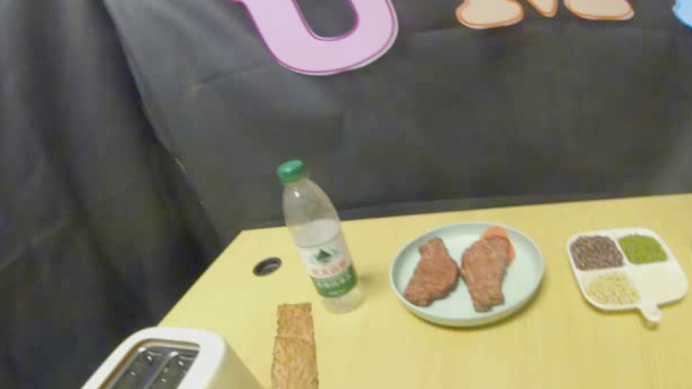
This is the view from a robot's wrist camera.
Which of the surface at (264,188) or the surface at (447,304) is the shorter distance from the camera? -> The surface at (447,304) is closer to the camera.
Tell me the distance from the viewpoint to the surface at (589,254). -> It's about 17 in away.
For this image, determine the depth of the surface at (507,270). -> It's roughly 18 in from the lens.
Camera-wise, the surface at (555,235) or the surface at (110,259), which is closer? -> Pretty sure it's the surface at (555,235).
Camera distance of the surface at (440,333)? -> The depth is 16 in.
